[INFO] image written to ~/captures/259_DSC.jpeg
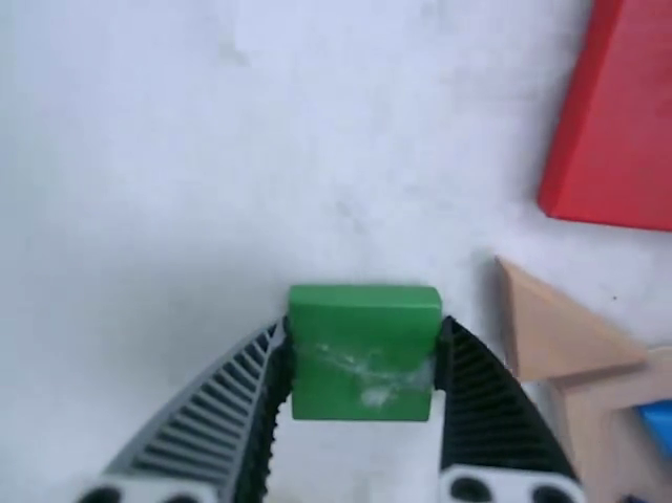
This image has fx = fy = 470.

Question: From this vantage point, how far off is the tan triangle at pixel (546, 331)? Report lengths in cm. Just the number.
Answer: 11

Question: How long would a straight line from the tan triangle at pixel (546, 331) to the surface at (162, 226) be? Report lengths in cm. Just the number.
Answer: 9

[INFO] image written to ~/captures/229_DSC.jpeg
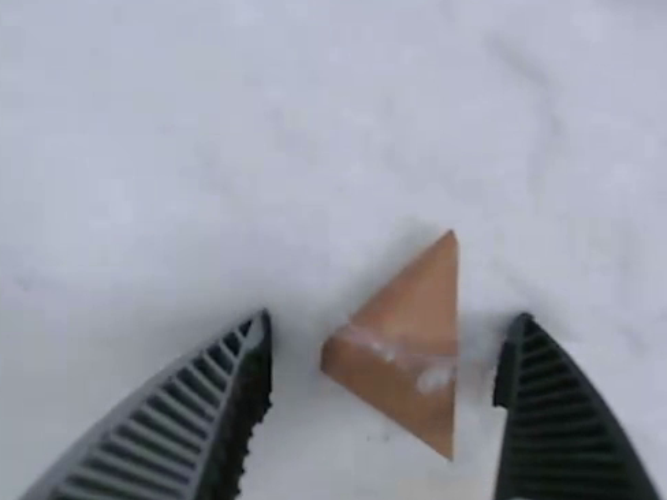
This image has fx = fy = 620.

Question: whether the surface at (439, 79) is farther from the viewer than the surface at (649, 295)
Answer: No.

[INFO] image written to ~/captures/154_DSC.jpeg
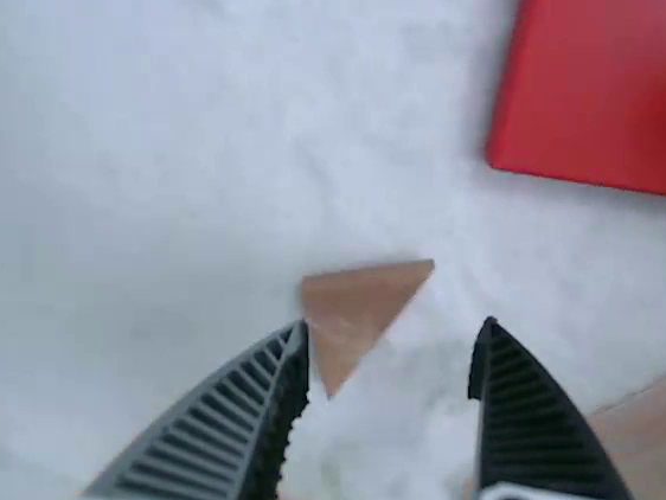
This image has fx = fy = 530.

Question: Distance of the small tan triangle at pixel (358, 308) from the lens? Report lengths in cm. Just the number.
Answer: 15

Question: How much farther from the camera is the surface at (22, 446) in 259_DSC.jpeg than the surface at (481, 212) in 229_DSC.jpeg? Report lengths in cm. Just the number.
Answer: 3

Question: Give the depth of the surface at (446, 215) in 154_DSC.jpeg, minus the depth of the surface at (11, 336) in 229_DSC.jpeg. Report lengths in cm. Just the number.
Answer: 2

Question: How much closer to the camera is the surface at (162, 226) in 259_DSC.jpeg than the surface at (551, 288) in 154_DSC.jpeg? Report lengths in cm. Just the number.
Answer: 3

